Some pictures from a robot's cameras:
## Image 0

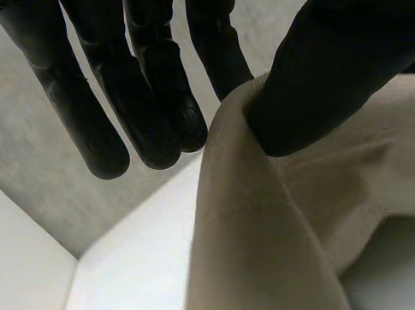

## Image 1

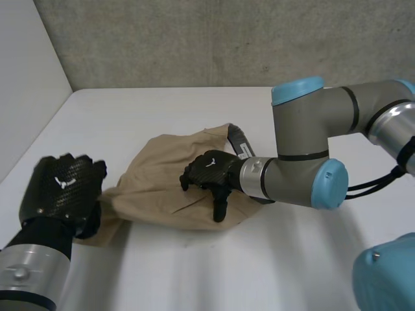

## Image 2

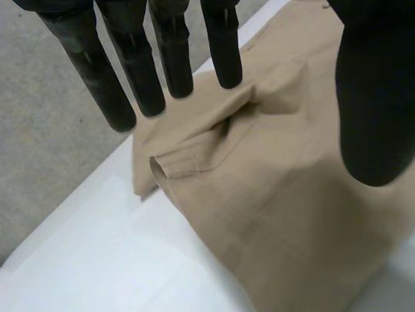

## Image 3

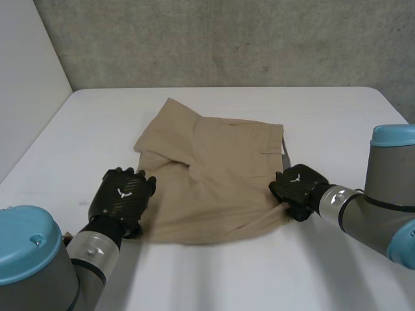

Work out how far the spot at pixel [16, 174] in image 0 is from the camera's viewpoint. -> 75.2 centimeters.
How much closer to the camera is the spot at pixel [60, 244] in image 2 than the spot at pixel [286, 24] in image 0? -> 27.9 centimeters.
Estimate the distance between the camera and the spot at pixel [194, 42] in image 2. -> 76.7 centimeters.
